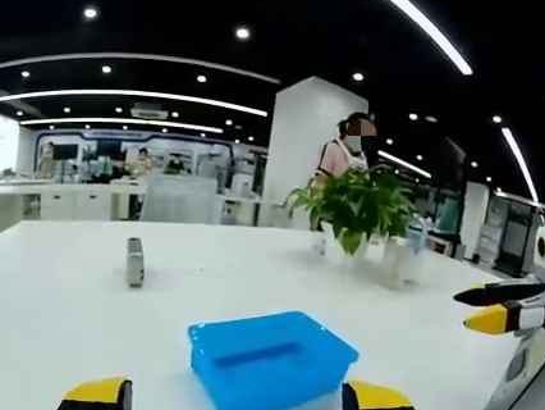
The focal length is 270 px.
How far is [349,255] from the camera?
788 millimetres

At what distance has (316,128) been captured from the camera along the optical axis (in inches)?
126.03

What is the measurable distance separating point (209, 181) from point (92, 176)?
398.4 centimetres

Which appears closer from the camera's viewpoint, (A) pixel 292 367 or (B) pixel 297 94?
(A) pixel 292 367

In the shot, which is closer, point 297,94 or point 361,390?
point 361,390

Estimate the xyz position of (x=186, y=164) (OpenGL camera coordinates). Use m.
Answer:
(-1.674, 0.833, -5.116)

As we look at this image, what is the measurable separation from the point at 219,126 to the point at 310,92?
250.9cm

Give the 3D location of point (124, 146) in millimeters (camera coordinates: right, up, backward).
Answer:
(-2871, 1273, -4730)

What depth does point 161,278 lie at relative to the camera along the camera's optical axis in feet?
1.667

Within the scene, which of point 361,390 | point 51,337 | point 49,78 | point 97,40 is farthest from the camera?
point 49,78

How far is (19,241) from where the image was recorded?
53.0 centimetres

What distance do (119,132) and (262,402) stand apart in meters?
5.730

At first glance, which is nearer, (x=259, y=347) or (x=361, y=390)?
(x=361, y=390)

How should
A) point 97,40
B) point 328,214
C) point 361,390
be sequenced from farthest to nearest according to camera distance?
point 97,40 > point 328,214 > point 361,390

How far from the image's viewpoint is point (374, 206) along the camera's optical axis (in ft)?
2.388

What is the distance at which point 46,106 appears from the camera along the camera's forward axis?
407.0 centimetres

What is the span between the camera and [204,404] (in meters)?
0.210

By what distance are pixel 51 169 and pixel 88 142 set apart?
95.3cm

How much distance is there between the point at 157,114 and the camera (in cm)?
487.6

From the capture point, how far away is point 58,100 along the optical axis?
12.953ft

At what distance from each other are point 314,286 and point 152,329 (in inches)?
15.66

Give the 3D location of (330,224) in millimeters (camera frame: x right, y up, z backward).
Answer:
(186, -60, -846)

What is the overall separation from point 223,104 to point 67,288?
501.7 cm
